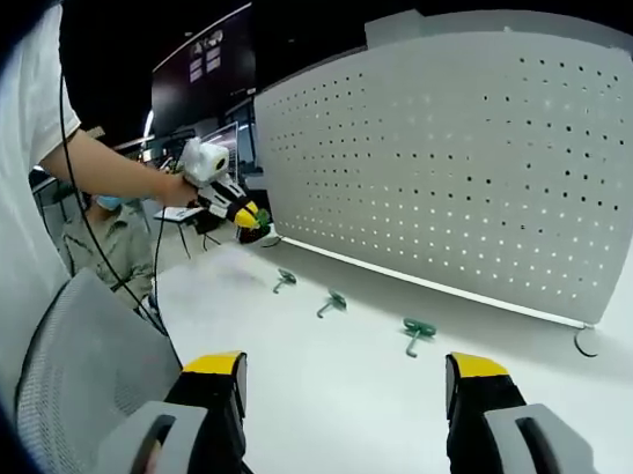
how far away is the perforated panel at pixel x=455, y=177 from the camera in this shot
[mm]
269 millimetres.
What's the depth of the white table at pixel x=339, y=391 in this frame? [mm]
220 millimetres.
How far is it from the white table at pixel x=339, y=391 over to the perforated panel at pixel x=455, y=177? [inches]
11.4 inches.
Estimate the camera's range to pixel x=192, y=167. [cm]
37.4 centimetres.
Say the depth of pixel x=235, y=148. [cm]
77.9 centimetres.
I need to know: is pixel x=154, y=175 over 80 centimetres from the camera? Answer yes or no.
No.
